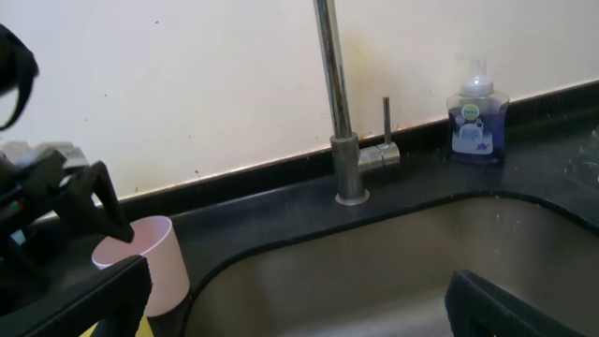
Q1. From the viewpoint of someone facing the lens, which side is the pink cup located at column 169, row 277 on when compared to the faucet located at column 354, row 160, left or right?
A) left
B) right
A1. B

Q2. Rotate the picture so its left edge becomes the top. Is the faucet located at column 354, row 160 now above or below the pink cup located at column 169, row 277?
A) above
B) below
A2. B

